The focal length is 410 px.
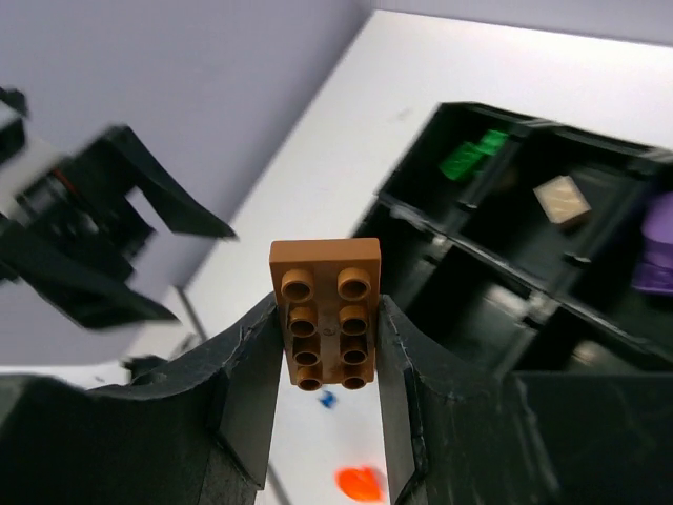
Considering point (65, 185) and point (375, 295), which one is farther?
point (65, 185)

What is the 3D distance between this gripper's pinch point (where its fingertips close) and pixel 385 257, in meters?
0.42

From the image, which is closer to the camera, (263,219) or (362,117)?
(362,117)

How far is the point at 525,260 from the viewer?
451 mm

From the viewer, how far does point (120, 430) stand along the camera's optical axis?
46 mm

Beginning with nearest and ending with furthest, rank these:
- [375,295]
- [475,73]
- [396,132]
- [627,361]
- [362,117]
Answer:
1. [375,295]
2. [627,361]
3. [475,73]
4. [396,132]
5. [362,117]

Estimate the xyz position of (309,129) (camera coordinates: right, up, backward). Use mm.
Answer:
(-68, 235, -806)

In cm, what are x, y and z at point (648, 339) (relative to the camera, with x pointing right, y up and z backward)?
(22.0, -6.4, -29.5)

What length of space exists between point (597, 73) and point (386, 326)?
516 mm

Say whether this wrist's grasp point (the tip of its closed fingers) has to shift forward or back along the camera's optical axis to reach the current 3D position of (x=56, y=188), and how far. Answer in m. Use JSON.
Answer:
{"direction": "forward", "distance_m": 0.146}

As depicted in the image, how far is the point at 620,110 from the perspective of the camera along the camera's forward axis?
0.45m

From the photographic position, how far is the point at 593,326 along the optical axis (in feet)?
1.06

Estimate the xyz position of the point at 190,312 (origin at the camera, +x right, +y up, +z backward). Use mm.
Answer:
(-312, -127, -838)

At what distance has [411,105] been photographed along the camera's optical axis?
651mm

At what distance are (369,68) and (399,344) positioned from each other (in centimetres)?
74.8

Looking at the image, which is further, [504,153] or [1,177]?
[504,153]

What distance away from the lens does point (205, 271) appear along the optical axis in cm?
86.3

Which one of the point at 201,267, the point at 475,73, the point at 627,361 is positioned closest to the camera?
the point at 627,361

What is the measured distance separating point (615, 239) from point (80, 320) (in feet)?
1.42

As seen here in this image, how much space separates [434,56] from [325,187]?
27.5 cm

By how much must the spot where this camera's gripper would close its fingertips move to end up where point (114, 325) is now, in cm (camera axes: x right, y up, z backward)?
(-16.7, -3.8, -15.7)

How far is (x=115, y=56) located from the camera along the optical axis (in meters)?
0.66

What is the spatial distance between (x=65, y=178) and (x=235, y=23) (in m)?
0.56

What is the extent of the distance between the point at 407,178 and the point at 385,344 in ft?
1.43

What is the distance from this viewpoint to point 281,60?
0.81m

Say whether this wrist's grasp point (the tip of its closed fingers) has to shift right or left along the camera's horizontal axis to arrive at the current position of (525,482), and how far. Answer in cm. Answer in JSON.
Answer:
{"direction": "right", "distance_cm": 2.0}

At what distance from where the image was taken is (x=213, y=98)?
77.4cm
